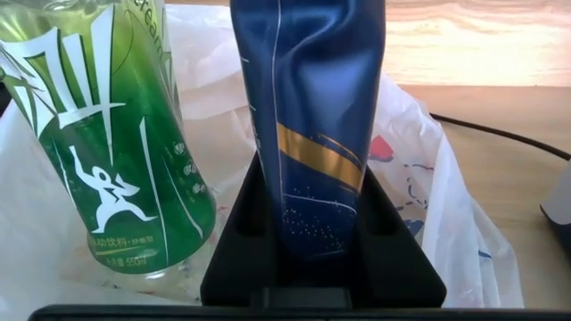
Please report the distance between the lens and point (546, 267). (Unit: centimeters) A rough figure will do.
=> Around 18 centimeters
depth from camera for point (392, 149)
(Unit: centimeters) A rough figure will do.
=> Around 23 centimeters
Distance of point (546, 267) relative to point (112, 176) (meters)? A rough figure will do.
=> Around 0.25 meters
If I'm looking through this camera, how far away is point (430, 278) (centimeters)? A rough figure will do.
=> Around 7 centimeters
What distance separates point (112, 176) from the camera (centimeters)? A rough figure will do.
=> Around 13 centimeters
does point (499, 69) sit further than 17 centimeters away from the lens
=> Yes
